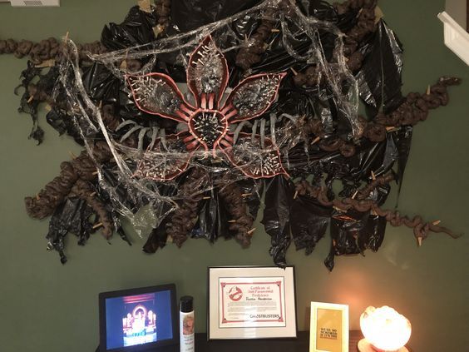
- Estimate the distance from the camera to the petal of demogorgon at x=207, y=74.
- Roughly 6.0 feet.
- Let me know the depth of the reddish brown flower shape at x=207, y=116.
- The reddish brown flower shape at x=207, y=116 sits about 6.1 feet away.
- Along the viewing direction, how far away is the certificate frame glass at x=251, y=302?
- About 6.5 feet from the camera.
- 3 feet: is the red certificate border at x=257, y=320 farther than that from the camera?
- Yep
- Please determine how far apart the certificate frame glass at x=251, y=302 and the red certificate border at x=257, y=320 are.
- Straight line: 0.3 feet.
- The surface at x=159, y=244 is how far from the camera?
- Roughly 6.5 feet.
